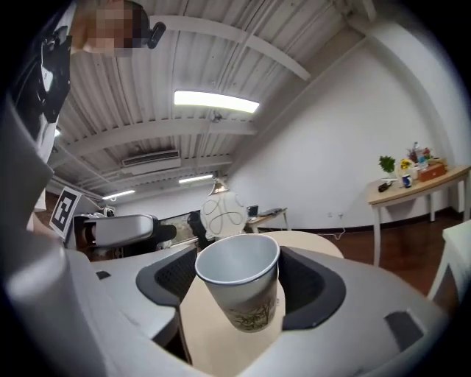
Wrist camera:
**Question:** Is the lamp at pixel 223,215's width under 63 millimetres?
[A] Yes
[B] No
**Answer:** [B] No

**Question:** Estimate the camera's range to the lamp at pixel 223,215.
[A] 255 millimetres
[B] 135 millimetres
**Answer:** [A] 255 millimetres

